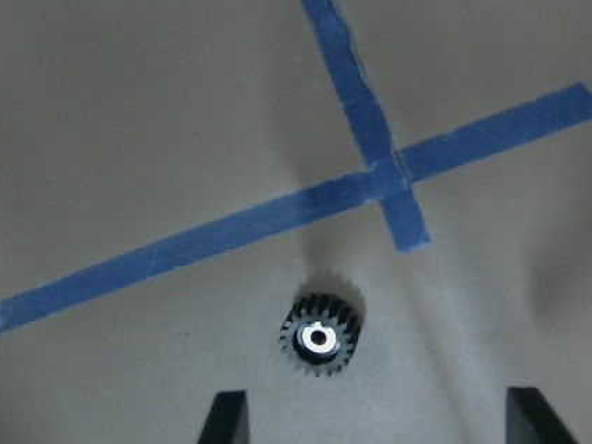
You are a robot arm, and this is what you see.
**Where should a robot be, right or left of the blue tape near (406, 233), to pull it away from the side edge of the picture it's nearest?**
left

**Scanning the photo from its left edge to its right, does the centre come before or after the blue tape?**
before

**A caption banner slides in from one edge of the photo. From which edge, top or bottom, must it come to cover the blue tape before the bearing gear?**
top

